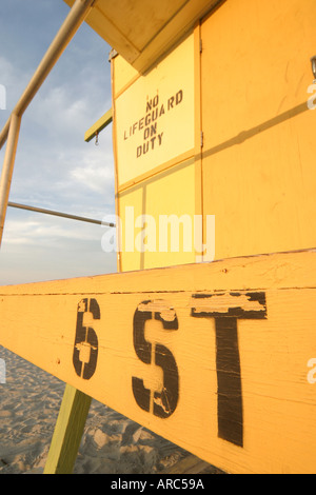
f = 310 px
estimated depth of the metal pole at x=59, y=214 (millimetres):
2550
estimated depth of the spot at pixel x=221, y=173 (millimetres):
1684
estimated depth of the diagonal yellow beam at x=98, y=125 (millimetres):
2903
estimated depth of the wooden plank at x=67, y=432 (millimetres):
1289
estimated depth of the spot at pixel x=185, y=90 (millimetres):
1946
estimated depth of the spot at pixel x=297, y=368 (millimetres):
576
